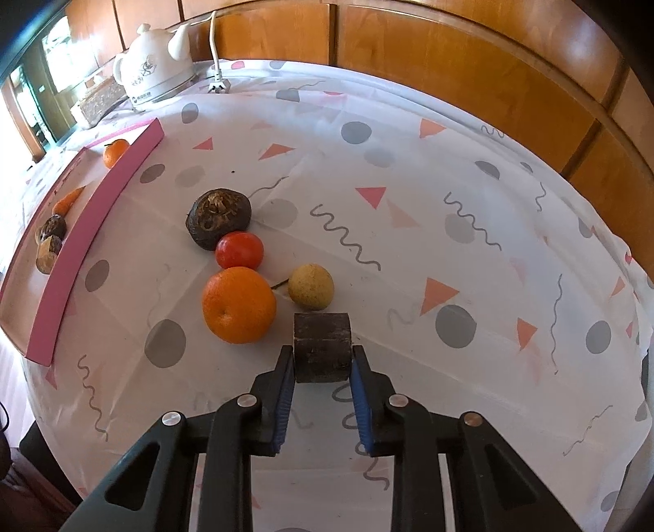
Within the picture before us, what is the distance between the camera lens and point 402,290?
160 mm

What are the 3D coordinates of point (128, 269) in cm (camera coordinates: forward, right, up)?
(15.7, -15.4, 1.3)

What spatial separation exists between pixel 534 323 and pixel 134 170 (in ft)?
1.378

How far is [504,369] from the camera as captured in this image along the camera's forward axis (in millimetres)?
134

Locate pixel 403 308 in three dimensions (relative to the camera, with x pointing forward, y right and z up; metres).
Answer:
(0.154, 0.052, -0.015)

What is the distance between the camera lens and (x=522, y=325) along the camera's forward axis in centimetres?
14.9

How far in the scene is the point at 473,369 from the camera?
0.136 metres

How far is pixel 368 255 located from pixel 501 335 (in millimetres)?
115

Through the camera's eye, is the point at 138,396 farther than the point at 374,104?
No

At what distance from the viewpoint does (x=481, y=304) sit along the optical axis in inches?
6.15

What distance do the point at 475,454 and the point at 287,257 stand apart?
152mm

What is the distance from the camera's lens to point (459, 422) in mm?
63

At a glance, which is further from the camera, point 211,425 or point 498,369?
point 498,369

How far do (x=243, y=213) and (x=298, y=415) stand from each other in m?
0.132

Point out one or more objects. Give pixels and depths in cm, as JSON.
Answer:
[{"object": "dark wrinkled fruit", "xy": [218, 216], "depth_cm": 15.3}, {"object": "pale yellow fruit", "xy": [310, 286], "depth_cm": 13.9}, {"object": "dark brown cylindrical chunk", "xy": [323, 340], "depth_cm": 11.1}, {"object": "red tomato", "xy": [240, 249], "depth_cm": 14.5}]

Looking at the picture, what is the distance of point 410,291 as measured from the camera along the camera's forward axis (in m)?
0.159

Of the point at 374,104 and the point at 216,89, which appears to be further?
the point at 216,89

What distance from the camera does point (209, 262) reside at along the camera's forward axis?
0.162 meters
